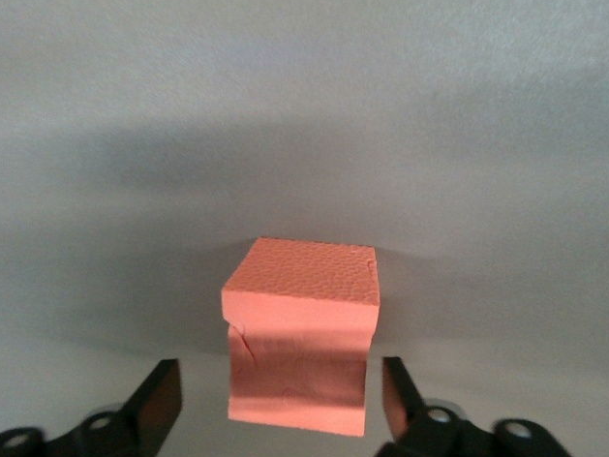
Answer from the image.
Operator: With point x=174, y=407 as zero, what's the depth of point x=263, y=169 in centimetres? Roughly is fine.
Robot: My estimate is 4 cm.
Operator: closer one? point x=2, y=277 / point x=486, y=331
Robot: point x=486, y=331
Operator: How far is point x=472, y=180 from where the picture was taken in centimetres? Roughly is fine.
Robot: Depth: 17 cm.
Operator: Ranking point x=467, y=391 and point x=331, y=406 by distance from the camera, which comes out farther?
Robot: Probably point x=467, y=391.
